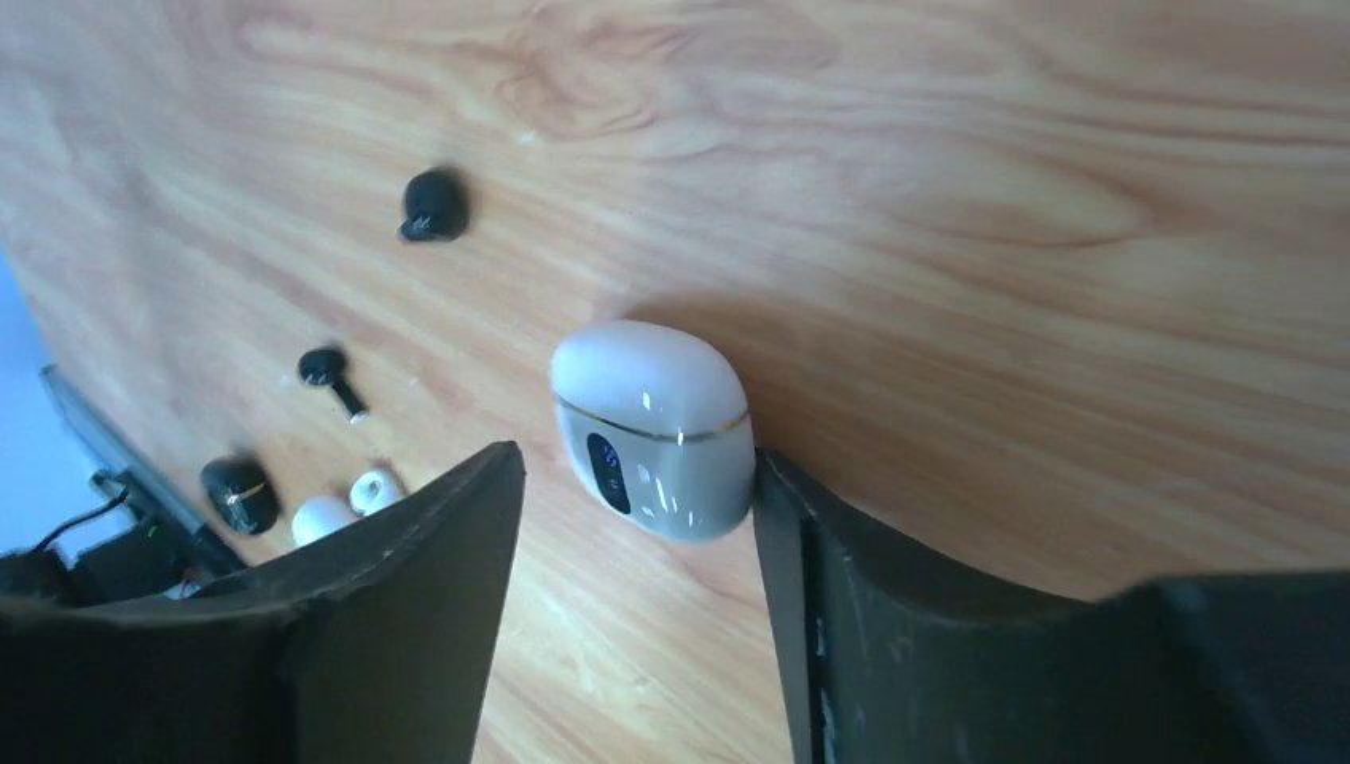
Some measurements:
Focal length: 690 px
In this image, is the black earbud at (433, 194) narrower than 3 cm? yes
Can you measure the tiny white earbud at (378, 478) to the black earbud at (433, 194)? 14.2 cm
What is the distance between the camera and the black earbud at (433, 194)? 17.4 cm
